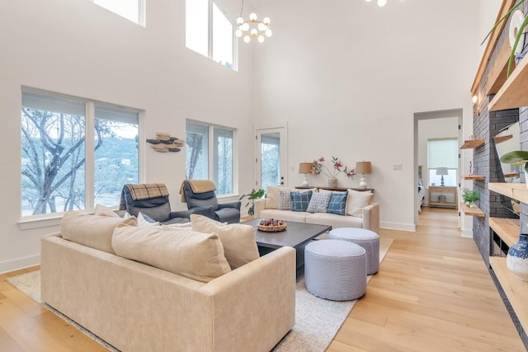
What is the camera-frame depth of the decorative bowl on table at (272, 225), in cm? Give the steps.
Opposite edges: (257, 225), (286, 225)
Physical size parallel to the image plane ~ 34.9 cm
Size in the image = 286 - 257 = 29 px
Focal length ~ 270 px
Distance from the camera = focal length * physical size / size in the image = 270 * 34.9 / 29 = 324.9 cm
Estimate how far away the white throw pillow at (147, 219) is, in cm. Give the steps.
Opposite edges: (138, 213), (159, 225)
Physical size parallel to the image plane ~ 19.8 cm
Size in the image = sqrt((159 - 138)**2 + (225 - 213)**2) = 24 px
Distance from the camera = focal length * physical size / size in the image = 270 * 19.8 / 24 = 222.8 cm
